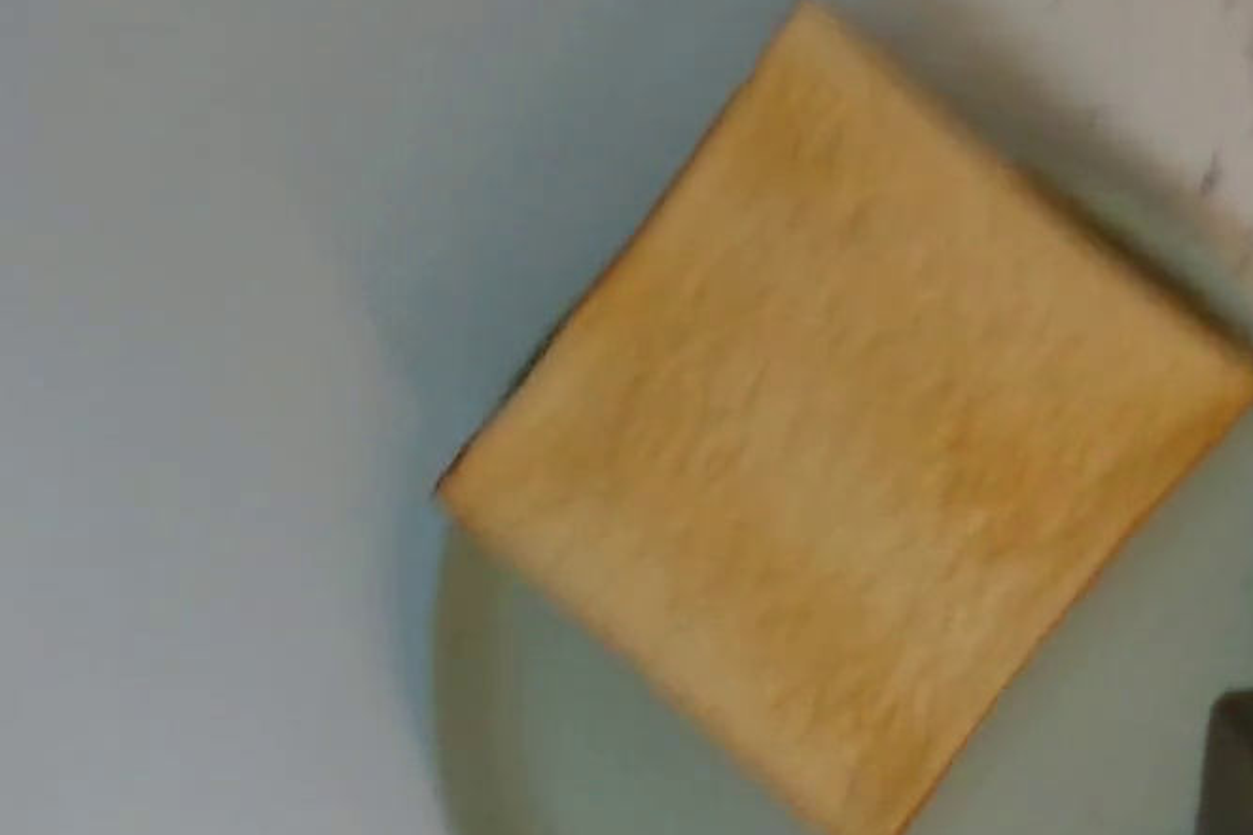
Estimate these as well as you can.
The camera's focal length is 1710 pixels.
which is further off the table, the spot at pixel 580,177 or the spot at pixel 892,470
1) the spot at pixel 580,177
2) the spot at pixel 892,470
2
